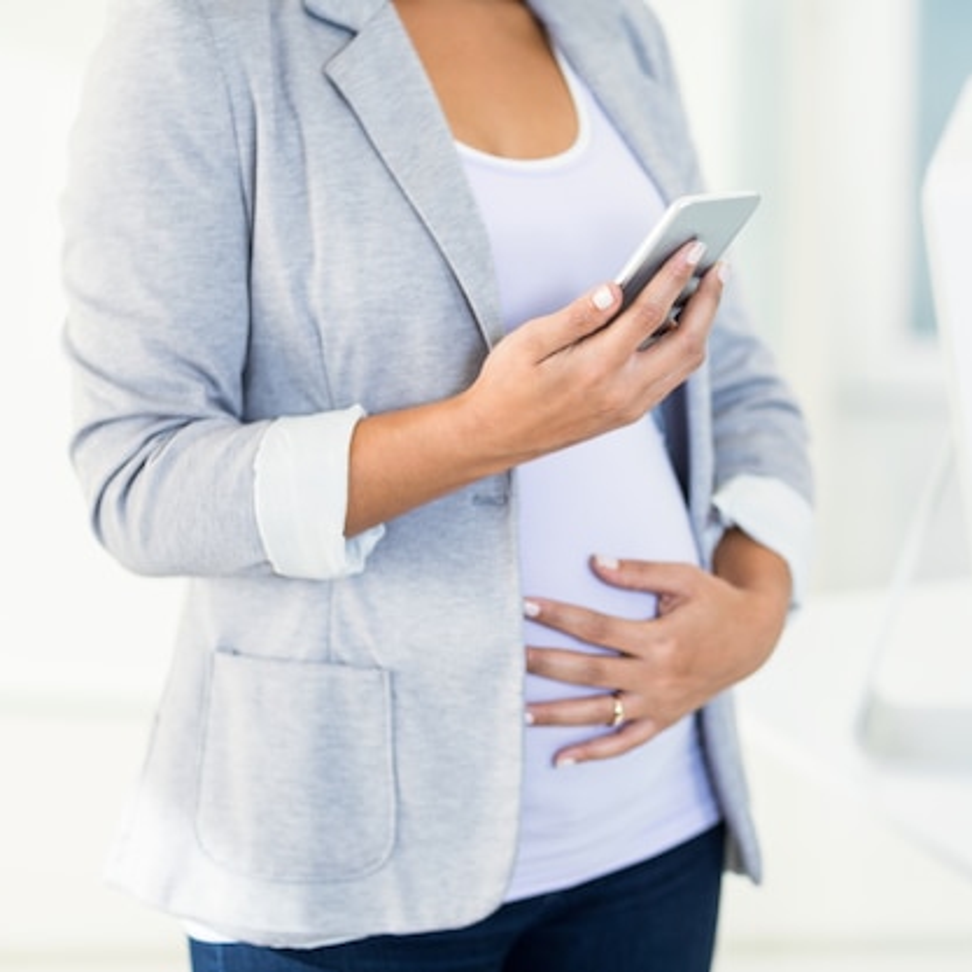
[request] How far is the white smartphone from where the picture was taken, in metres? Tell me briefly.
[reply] The depth of the white smartphone is 1.42 m.
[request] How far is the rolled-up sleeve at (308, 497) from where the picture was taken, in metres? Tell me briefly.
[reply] The depth of the rolled-up sleeve at (308, 497) is 1.45 m.
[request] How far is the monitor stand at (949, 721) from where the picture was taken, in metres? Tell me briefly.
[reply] The depth of the monitor stand at (949, 721) is 1.97 m.
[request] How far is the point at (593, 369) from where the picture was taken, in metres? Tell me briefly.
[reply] The depth of the point at (593, 369) is 1.43 m.
